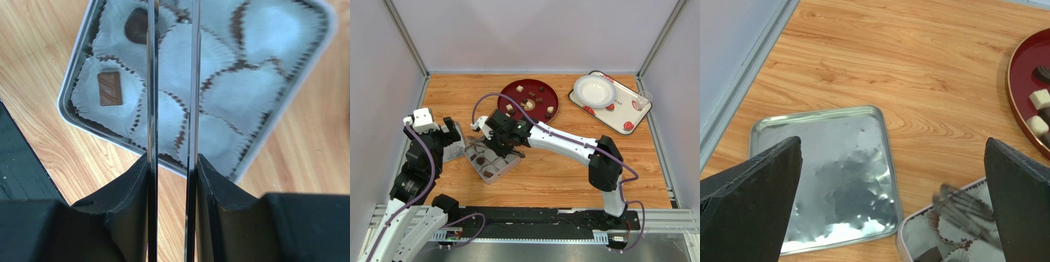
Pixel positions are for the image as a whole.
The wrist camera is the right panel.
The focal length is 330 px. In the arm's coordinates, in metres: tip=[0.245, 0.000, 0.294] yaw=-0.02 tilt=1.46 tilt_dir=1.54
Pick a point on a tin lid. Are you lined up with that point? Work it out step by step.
Tin lid: pixel (824, 179)
Spot straight below the gripper: (875, 257)
Offset right in the image ≈ -0.072 m
Offset up in the image ≈ 0.092 m
Image right, in the arm's axes = (cos(yaw), sin(yaw)) = (cos(-0.02), sin(-0.02)) = (1.000, -0.020)
Image up, in the arm's axes = (-sin(yaw), cos(yaw)) = (0.020, 1.000)
Move = offset right × image right + offset up × image up = -0.072 × (1.000, -0.020) + 0.092 × (0.020, 1.000) = (-0.070, 0.093) m
New position = tip + move = (0.245, 0.000) + (-0.070, 0.093) = (0.175, 0.093) m
Length of the move = √((-0.070)² + 0.093²) = 0.116 m
Lined up (within 0.02 m)? 0.116 ≥ 0.02, so no
